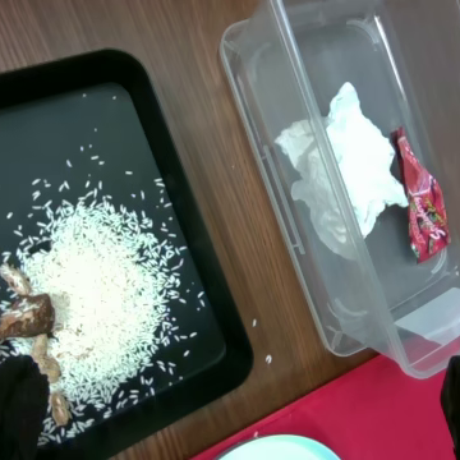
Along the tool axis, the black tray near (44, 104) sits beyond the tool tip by 0.25 m.
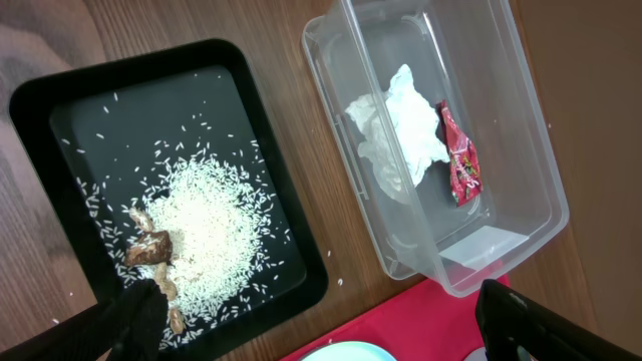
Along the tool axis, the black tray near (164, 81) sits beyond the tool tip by 0.25 m.
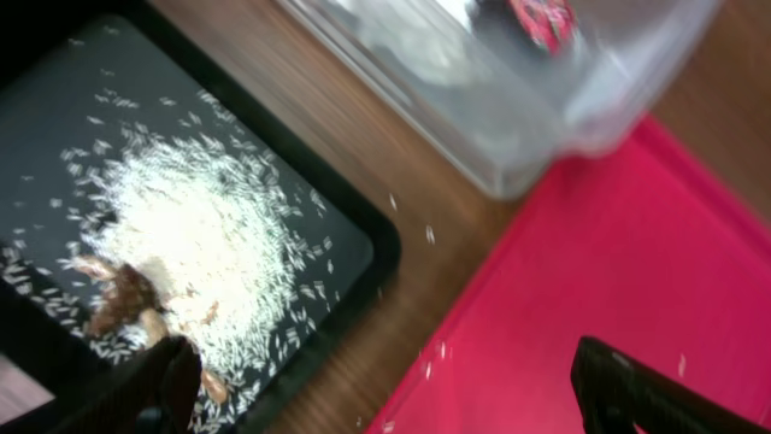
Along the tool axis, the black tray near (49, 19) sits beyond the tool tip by 0.20 m.
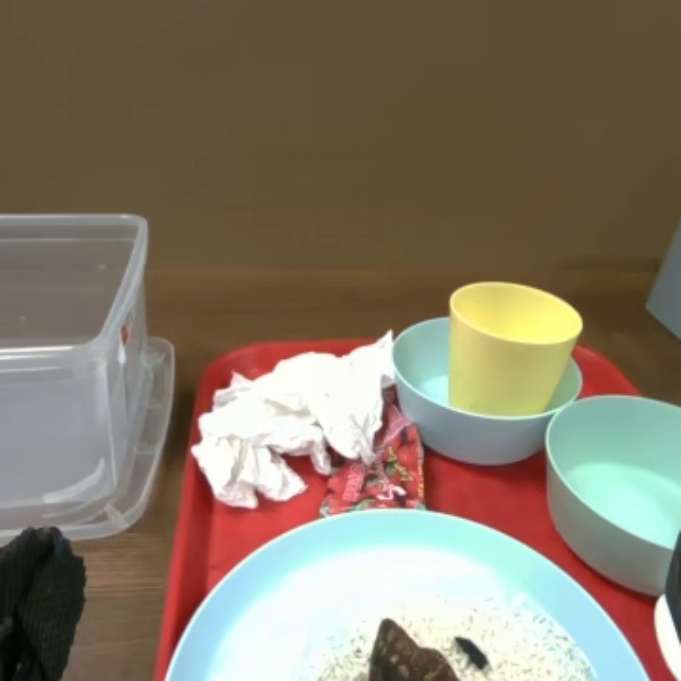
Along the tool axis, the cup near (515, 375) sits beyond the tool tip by 0.23 m.
